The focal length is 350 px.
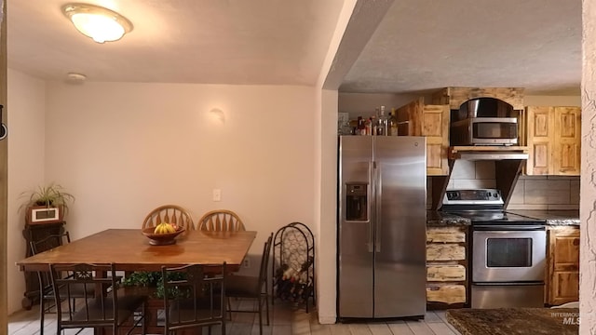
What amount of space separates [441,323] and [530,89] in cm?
255

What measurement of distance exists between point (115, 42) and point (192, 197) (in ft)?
5.71

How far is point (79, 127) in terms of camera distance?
12.0 feet

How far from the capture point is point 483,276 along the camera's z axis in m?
3.31

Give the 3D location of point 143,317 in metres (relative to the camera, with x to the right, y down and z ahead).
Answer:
(-1.07, 1.05, 2.43)

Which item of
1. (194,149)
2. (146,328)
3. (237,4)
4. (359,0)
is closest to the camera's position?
(359,0)

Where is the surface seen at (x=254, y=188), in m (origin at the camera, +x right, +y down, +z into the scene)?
(-0.46, 0.22, 3.74)

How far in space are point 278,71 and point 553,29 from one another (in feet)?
6.58

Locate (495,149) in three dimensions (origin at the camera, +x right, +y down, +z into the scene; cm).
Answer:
(196, -18, 346)

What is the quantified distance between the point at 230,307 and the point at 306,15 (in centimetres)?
275

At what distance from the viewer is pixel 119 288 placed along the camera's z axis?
2.71m

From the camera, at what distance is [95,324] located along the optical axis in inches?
82.4

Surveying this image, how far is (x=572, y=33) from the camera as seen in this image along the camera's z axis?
2164mm

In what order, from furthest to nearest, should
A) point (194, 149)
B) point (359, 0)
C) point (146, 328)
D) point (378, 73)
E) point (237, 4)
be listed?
point (194, 149), point (378, 73), point (146, 328), point (237, 4), point (359, 0)

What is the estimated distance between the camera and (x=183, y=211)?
369cm

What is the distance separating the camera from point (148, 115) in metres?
3.69

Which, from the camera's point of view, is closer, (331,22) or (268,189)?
(331,22)

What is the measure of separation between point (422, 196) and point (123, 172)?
3.02m

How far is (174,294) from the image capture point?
7.77 ft

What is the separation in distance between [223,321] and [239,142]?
2.00m

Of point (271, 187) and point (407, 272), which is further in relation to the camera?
point (271, 187)

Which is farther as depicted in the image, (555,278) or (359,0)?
(555,278)

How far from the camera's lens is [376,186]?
10.2 feet
